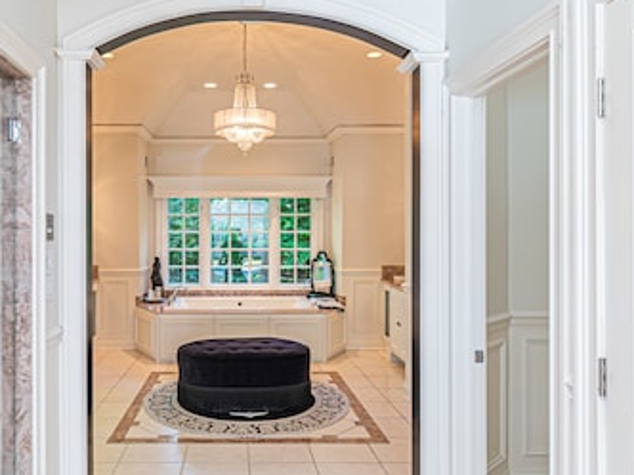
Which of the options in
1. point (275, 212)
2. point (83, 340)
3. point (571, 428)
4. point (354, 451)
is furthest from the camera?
point (275, 212)

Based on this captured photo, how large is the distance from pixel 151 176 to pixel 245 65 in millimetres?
2077

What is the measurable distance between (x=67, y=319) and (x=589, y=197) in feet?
7.19

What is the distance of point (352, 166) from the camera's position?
7.30 meters

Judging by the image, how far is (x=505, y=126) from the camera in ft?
11.0

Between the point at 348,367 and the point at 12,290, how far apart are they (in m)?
4.60

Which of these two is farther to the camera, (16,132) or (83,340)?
(83,340)

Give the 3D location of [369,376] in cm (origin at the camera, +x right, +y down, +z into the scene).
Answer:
(50, 143, 609)

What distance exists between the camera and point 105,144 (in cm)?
687

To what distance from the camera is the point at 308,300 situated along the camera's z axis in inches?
282

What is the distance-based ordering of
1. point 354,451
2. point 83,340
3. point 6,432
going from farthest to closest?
point 354,451, point 83,340, point 6,432

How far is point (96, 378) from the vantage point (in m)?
5.57

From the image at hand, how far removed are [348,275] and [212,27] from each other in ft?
11.1

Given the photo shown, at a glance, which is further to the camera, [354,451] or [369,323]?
[369,323]

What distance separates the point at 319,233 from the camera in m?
7.86

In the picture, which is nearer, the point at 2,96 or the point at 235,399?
the point at 2,96

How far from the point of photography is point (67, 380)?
2645 millimetres

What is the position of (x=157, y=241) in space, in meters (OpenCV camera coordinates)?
(-2.13, 0.05, 7.54)

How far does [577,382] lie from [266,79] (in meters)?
5.61

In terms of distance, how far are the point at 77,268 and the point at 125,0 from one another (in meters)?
1.31

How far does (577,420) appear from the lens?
1.83 m

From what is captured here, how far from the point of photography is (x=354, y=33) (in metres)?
3.01

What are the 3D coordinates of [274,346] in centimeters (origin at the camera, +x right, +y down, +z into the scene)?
(-40, 95, 511)
